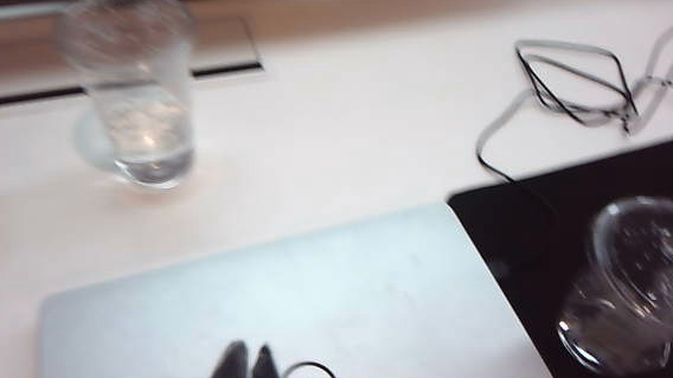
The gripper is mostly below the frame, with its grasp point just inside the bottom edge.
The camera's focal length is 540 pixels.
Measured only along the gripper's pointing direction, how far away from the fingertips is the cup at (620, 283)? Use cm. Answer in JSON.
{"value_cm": 17.8}

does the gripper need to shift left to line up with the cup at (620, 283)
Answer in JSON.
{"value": false}

